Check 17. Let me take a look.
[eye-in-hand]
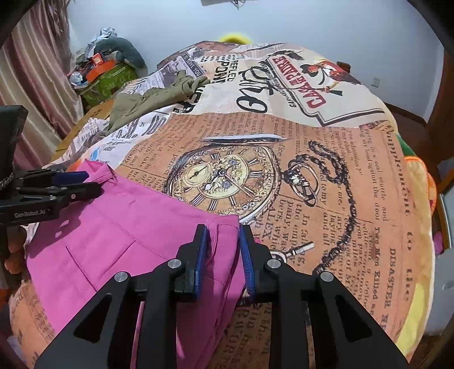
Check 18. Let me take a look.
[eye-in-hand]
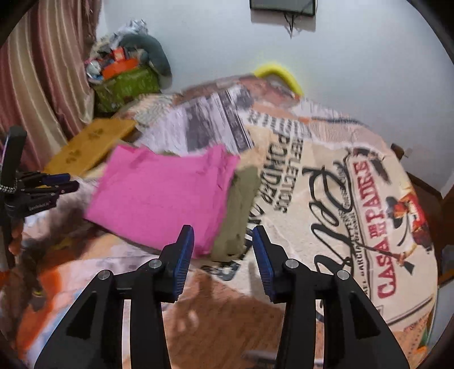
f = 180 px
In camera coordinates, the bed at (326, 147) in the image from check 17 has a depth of 21 centimetres.
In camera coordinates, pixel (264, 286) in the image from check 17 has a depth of 6 centimetres.
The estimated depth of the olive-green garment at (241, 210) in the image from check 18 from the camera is 21 centimetres.
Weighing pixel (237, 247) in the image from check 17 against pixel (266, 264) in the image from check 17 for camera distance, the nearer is pixel (266, 264) in the image from check 17.
